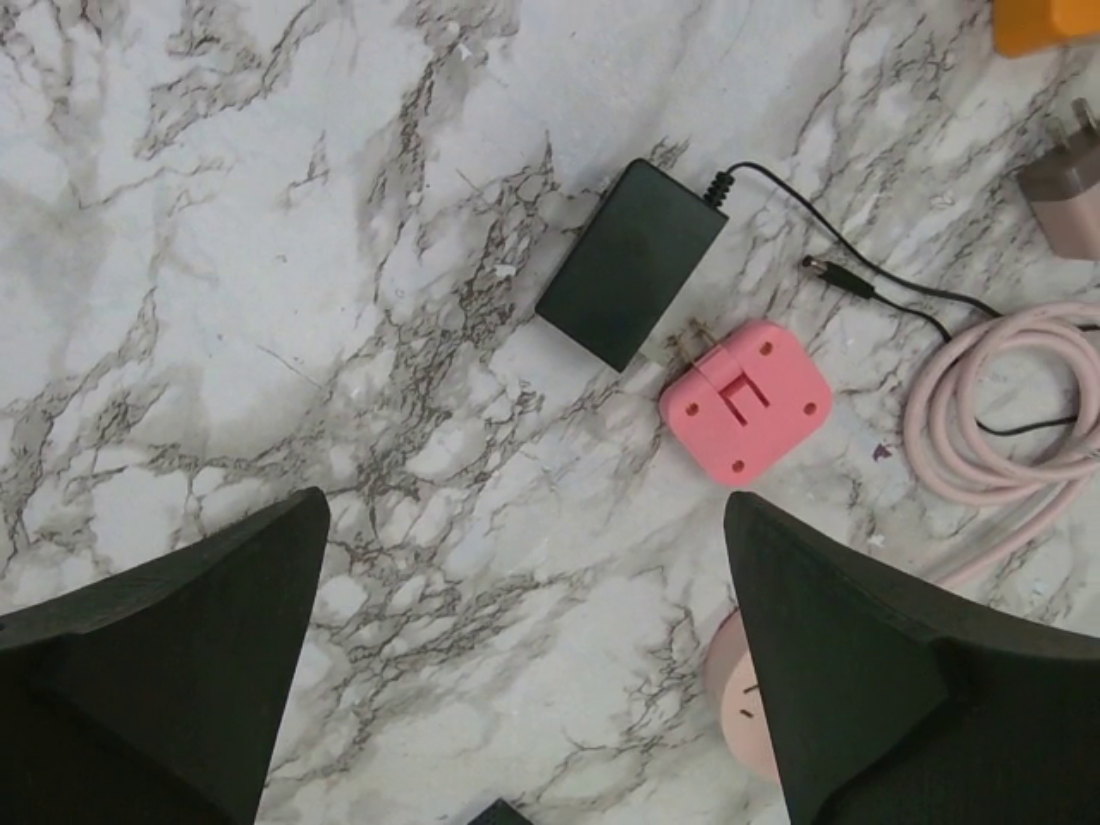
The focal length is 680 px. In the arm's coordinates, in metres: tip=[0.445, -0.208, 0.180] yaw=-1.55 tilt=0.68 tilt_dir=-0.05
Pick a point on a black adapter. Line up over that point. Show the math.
Black adapter: at (650, 231)
Going straight down, the gripper lands at: (520, 396)
Gap right in the picture ≈ 0.050 m
Gap up in the picture ≈ 0.069 m
Picture right, in the arm's axes = (cos(yaw), sin(yaw)) = (cos(-1.55), sin(-1.55)) = (0.021, -1.000)
Picture up, in the arm's axes = (-sin(yaw), cos(yaw)) = (1.000, 0.021)
Move = gap right × picture right + gap up × picture up = 0.050 × (0.021, -1.000) + 0.069 × (1.000, 0.021) = (0.070, -0.049) m
New position = tip + move = (0.445, -0.208) + (0.070, -0.049) = (0.515, -0.257) m
Distance to move = √(0.070² + (-0.049)²) = 0.085 m
Lined up to begin with (within 0.02 m)? 0.085 ≥ 0.02, so no
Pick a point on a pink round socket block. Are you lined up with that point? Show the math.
Pink round socket block: at (753, 396)
Going straight down, the gripper lands at: (520, 396)
Gap right in the picture ≈ 0.100 m
Gap up in the picture ≈ 0.002 m
Picture right, in the arm's axes = (cos(yaw), sin(yaw)) = (cos(-1.55), sin(-1.55)) = (0.021, -1.000)
Picture up, in the arm's axes = (-sin(yaw), cos(yaw)) = (1.000, 0.021)
Move = gap right × picture right + gap up × picture up = 0.100 × (0.021, -1.000) + 0.002 × (1.000, 0.021) = (0.004, -0.100) m
New position = tip + move = (0.445, -0.208) + (0.004, -0.100) = (0.449, -0.308) m
Distance to move = √(0.004² + (-0.100)²) = 0.100 m
Lined up (within 0.02 m)? 0.100 ≥ 0.02, so no
